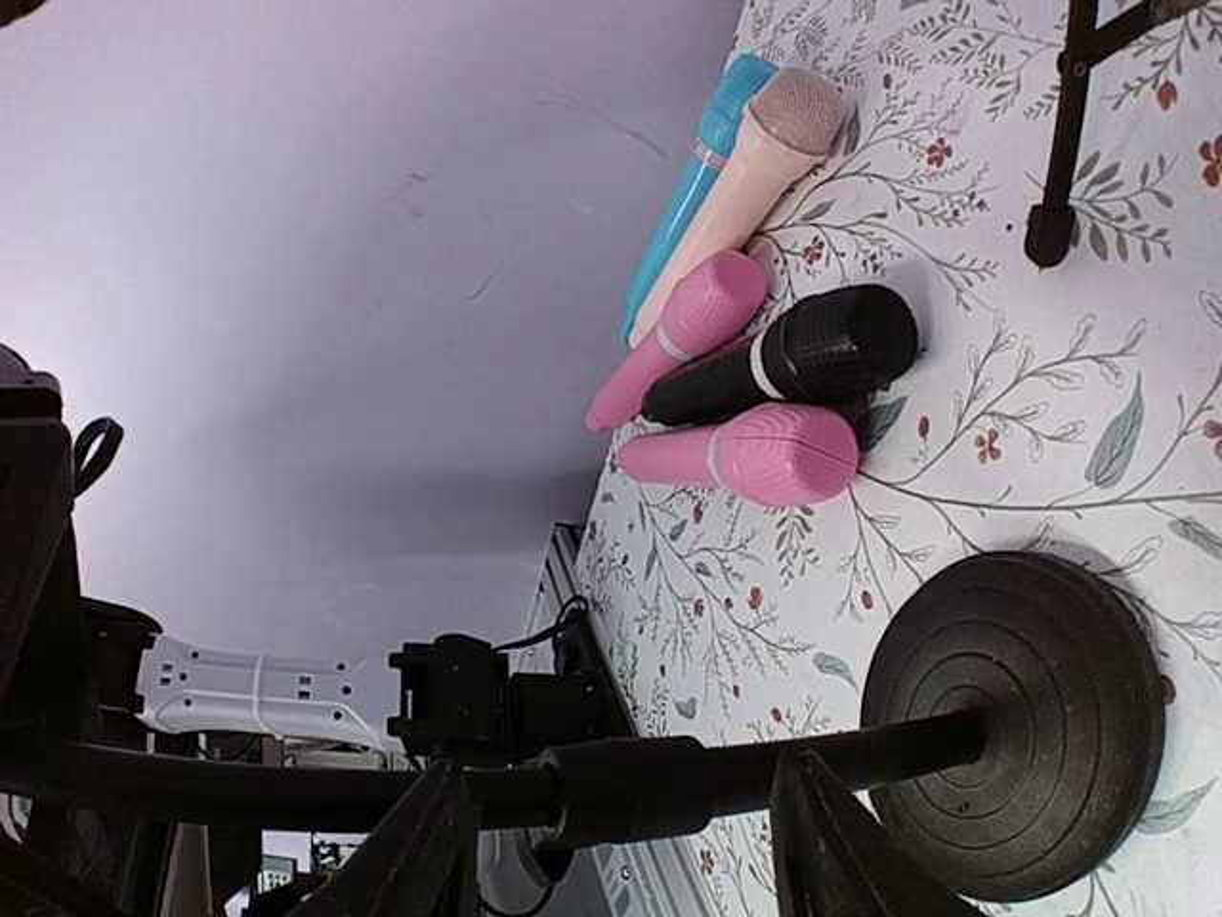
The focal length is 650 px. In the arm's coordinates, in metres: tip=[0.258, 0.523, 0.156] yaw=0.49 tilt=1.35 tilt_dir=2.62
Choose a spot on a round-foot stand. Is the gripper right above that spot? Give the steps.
Round-foot stand: at (1011, 726)
Spot straight below the gripper: (1064, 730)
Error right in the picture ≈ -0.016 m
Error up in the picture ≈ 0.005 m
Picture right, in the arm's axes = (cos(yaw), sin(yaw)) = (cos(0.49), sin(0.49)) = (0.882, 0.471)
Picture up, in the arm's axes = (-sin(yaw), cos(yaw)) = (-0.471, 0.882)
Move = error right * picture right + error up * picture up = -0.016 * (0.882, 0.471) + 0.005 * (-0.471, 0.882) = (-0.016, -0.003) m
Goal = tip + move = (0.258, 0.523) + (-0.016, -0.003) = (0.242, 0.520) m
Length of the move = sqrt((-0.016)^2 + (-0.003)^2) = 0.016 m
Lined up (within 0.02 m)? 0.016 < 0.02, so yes
